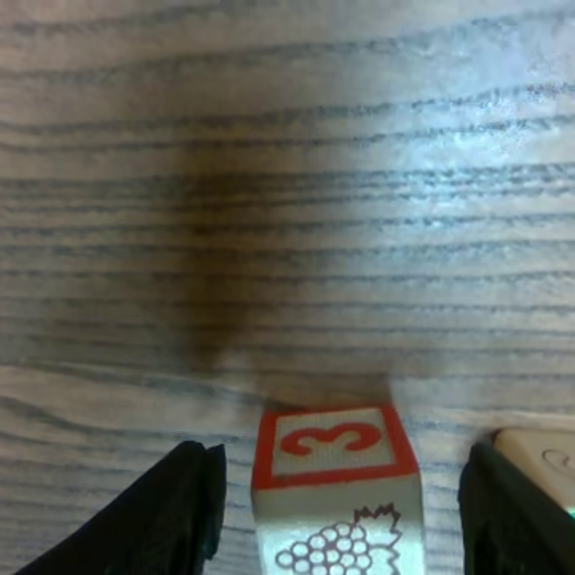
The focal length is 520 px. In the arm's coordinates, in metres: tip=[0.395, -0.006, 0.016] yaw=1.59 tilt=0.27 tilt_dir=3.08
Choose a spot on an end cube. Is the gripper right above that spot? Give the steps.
End cube: at (334, 456)
Going straight down, the gripper lands at: (319, 473)
Gap right in the picture ≈ 0.003 m
Gap up in the picture ≈ 0.002 m
Picture right, in the arm's axes = (cos(yaw), sin(yaw)) = (cos(1.59), sin(1.59)) = (-0.019, 1.000)
Picture up, in the arm's axes = (-sin(yaw), cos(yaw)) = (-1.000, -0.019)
Move = gap right * picture right + gap up * picture up = 0.003 * (-0.019, 1.000) + 0.002 * (-1.000, -0.019) = (-0.002, 0.003) m
New position = tip + move = (0.395, -0.006) + (-0.002, 0.003) = (0.393, -0.003) m
Distance to move = sqrt((-0.002)^2 + 0.003^2) = 0.004 m
Lined up (within 0.02 m)? 0.004 < 0.02, so yes
